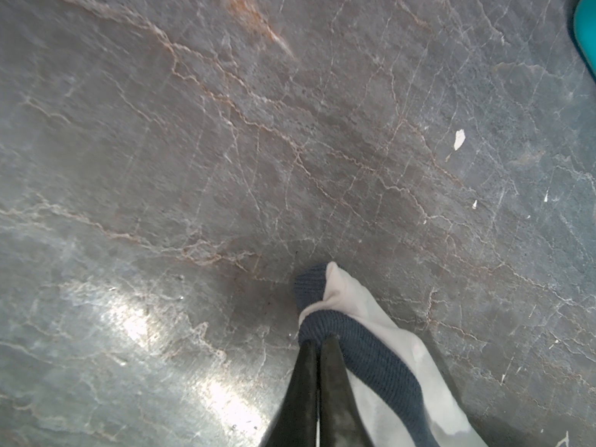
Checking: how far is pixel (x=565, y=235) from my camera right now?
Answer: roughly 14.7 cm
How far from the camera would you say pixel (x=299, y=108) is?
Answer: roughly 11.1 cm
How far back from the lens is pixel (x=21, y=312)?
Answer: roughly 9.8 cm
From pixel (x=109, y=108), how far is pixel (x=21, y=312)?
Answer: roughly 7.3 cm
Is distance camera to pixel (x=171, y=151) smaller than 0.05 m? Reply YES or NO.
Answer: NO
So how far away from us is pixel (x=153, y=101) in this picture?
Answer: roughly 10.0 cm
